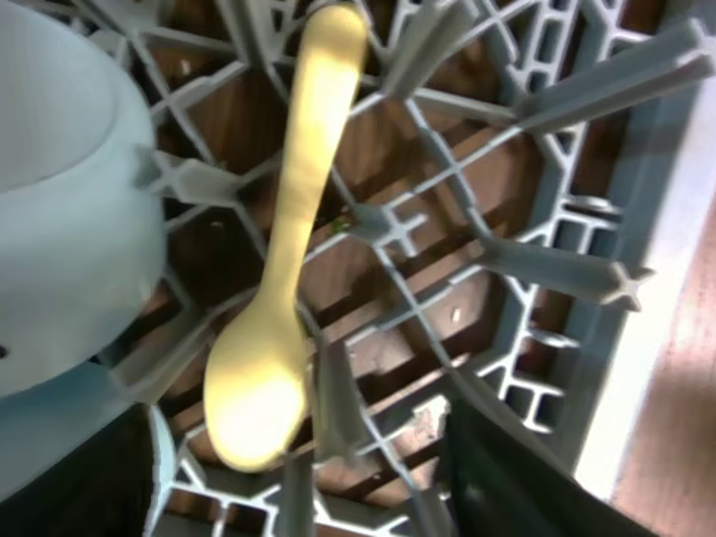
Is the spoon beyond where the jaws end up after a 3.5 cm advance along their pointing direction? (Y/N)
Y
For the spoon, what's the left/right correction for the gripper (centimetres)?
1.2 cm to the left.
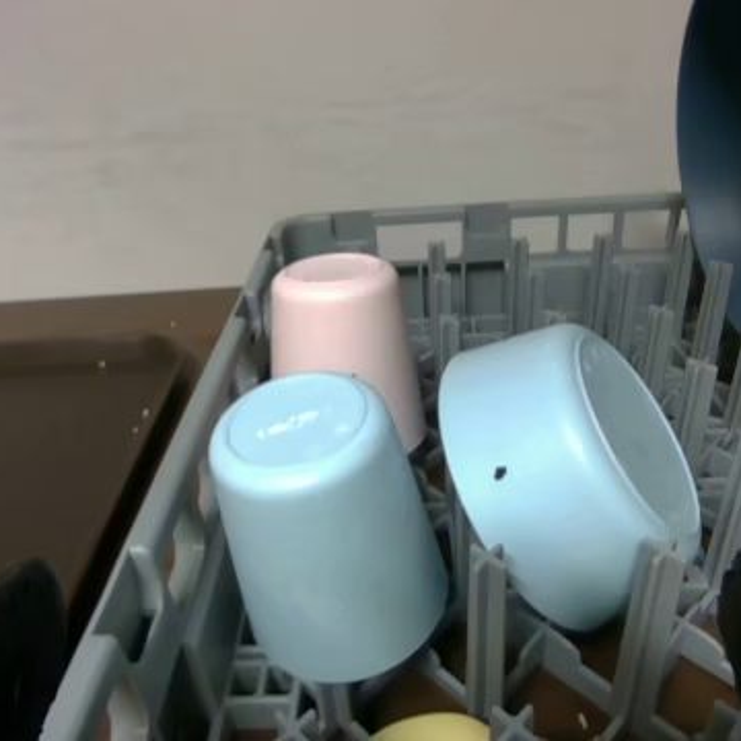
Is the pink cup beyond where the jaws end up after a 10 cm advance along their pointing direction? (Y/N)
Y
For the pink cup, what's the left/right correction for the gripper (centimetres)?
1.9 cm to the left.
